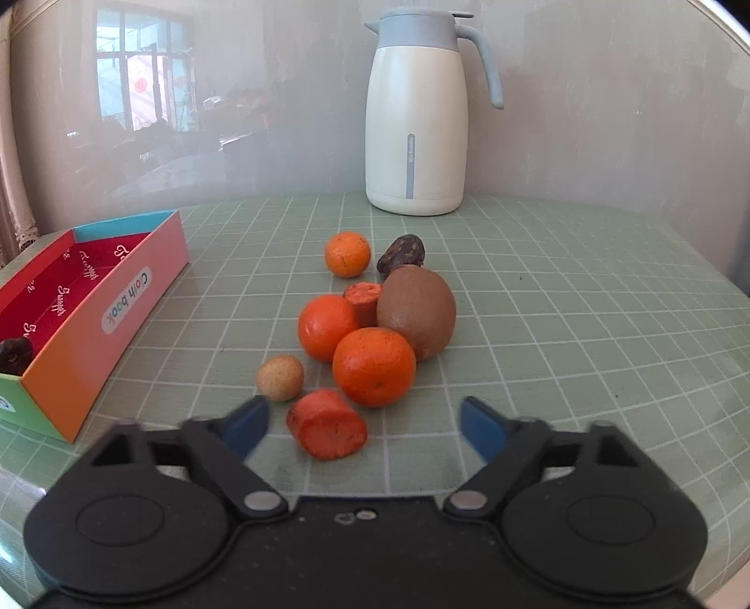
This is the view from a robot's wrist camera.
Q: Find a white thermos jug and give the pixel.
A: (416, 112)
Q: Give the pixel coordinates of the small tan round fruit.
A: (279, 377)
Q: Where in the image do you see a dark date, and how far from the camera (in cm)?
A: (401, 254), 27.1 cm
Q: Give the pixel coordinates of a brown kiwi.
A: (416, 311)
